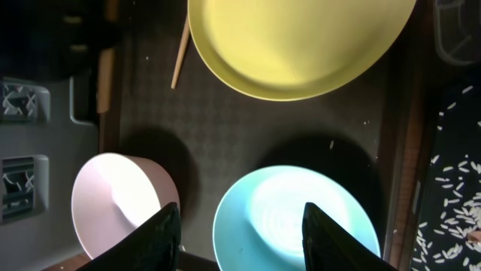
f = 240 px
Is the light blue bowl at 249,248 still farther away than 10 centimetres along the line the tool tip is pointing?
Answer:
Nope.
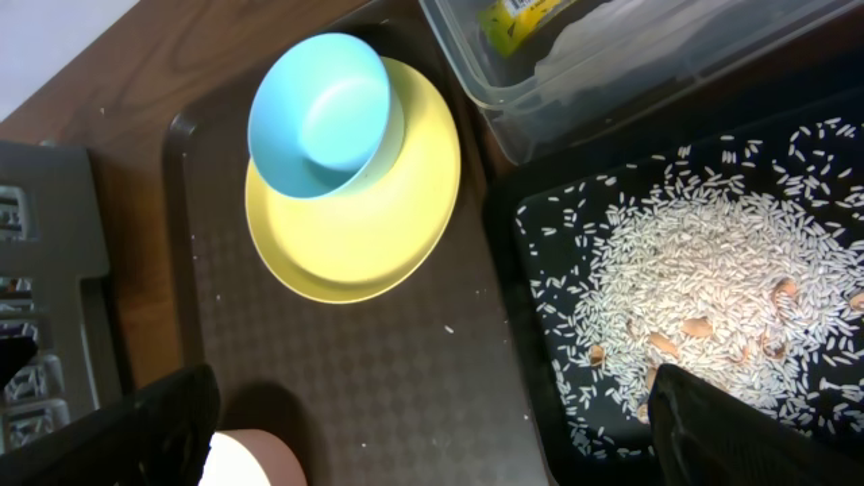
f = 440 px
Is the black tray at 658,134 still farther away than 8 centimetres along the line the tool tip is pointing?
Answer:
Yep.
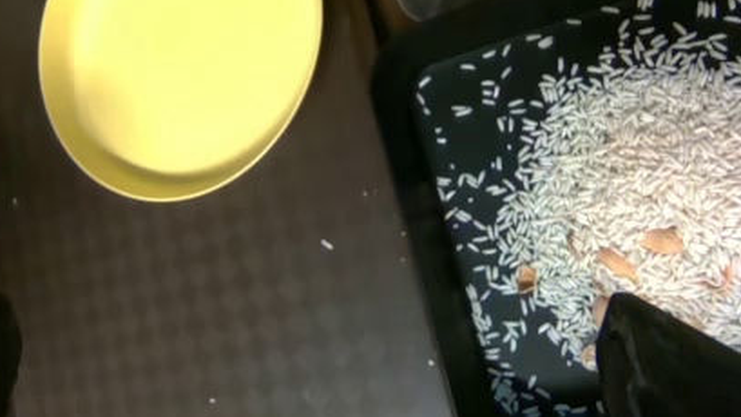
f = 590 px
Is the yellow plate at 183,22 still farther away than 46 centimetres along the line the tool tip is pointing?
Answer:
Nope.
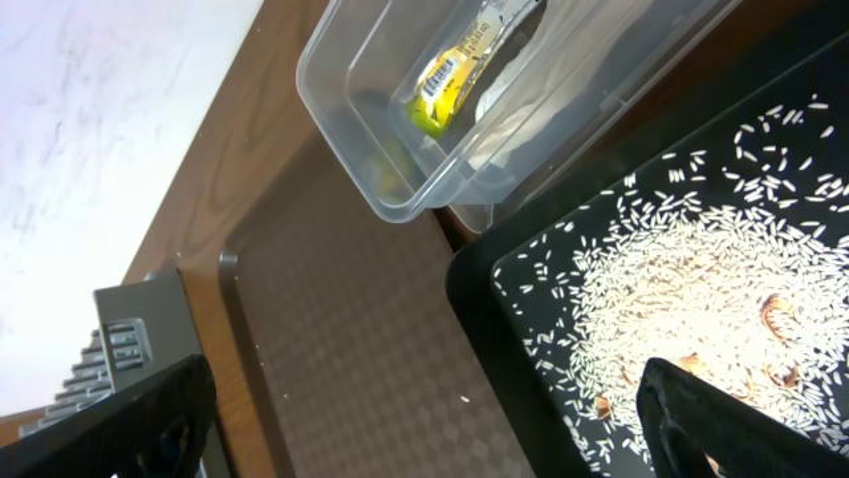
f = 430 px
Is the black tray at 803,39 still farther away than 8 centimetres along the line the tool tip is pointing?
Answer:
Yep.
